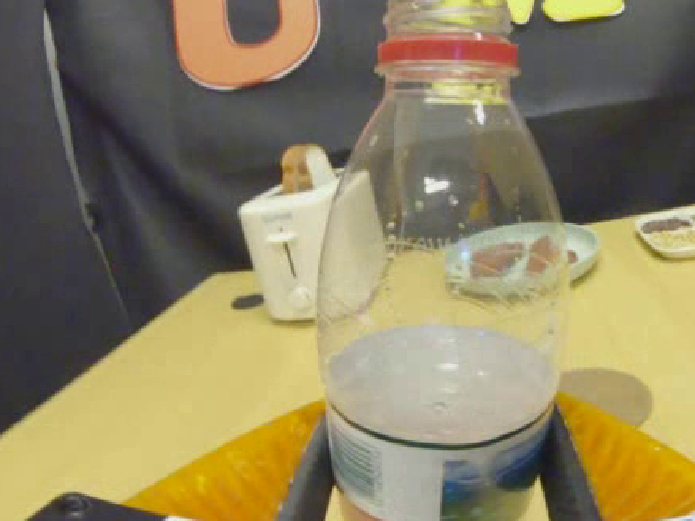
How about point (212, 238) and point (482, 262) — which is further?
point (212, 238)

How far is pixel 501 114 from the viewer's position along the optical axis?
0.329 feet

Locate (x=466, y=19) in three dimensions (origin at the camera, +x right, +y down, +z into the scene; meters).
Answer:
(0.023, -0.057, 0.095)

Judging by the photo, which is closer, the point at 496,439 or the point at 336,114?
the point at 496,439

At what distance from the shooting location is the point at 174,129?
84.2 cm

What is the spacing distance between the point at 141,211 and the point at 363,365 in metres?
0.899

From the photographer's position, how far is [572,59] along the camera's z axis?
0.691 meters

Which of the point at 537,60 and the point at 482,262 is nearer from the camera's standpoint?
the point at 482,262

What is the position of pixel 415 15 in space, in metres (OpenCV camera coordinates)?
(0.013, -0.059, 0.098)

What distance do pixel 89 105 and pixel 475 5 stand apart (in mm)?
961

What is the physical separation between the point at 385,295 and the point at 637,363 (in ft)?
1.108

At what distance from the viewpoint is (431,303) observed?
0.330 ft

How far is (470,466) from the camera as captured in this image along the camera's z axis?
0.344ft

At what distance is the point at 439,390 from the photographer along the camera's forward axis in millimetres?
102

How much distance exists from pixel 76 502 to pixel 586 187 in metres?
0.813

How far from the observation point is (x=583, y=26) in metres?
0.674

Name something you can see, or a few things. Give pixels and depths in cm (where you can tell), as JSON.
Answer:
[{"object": "white toaster", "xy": [288, 249], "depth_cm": 55.2}, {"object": "orange ribbed mat", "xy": [656, 479], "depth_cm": 8.9}, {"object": "small round brown coaster", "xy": [605, 395], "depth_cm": 33.0}, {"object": "clear plastic bottle", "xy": [439, 312]}]

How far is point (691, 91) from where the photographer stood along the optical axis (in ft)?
2.160
